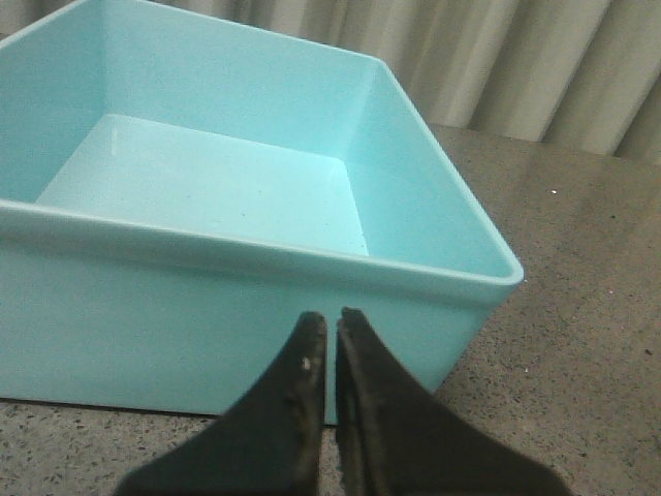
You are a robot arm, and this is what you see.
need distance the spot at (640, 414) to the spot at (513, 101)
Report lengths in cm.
48.2

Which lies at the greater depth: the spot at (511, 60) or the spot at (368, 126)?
spot at (511, 60)

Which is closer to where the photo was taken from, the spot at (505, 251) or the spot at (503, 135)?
spot at (505, 251)

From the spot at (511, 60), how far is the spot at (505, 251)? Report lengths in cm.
53.1

